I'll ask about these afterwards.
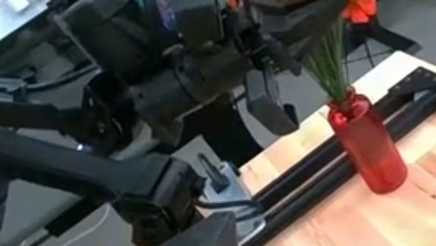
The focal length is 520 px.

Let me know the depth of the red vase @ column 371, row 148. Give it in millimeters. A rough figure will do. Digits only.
520

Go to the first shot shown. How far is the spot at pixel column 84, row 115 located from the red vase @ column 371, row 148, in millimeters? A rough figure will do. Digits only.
278

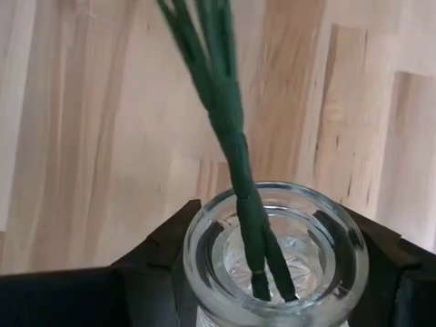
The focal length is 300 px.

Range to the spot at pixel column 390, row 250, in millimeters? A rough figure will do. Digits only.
64

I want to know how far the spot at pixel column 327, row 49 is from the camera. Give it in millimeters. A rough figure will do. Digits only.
182

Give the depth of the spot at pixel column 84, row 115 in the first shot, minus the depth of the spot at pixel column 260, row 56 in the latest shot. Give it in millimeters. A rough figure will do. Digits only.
327

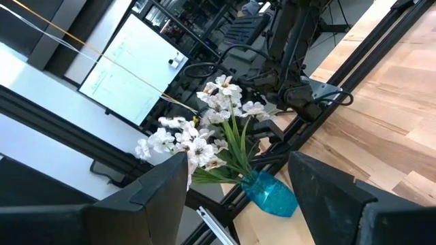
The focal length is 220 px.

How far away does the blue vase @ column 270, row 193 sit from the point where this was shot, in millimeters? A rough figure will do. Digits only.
430

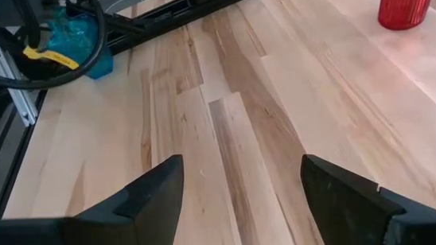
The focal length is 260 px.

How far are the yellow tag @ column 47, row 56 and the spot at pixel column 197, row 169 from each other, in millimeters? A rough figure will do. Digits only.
323

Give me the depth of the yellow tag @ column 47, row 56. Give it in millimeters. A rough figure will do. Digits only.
419

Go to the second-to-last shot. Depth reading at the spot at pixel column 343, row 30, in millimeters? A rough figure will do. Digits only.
2203

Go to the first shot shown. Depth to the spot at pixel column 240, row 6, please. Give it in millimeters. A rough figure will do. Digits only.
448

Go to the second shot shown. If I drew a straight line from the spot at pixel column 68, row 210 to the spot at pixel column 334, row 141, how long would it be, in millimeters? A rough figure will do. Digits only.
168

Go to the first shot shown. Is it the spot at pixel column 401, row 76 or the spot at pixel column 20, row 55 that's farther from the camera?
spot at pixel column 20, row 55

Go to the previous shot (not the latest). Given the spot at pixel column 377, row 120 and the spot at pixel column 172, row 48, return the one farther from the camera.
spot at pixel column 172, row 48

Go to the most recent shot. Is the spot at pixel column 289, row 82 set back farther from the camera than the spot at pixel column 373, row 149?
Yes

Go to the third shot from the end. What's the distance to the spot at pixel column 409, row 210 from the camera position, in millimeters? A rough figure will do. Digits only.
183

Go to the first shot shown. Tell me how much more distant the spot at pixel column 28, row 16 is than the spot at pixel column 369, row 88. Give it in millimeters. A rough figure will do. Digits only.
2257

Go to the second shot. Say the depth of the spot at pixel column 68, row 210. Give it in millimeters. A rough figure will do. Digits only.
182

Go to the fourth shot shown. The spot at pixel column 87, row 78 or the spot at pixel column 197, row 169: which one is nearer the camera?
spot at pixel column 197, row 169

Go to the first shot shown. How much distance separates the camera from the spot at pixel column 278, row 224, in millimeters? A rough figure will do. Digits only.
634

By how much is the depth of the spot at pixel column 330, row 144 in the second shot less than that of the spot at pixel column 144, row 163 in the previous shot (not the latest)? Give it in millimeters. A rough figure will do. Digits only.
320

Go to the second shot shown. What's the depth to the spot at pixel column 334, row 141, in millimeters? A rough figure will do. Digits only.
183

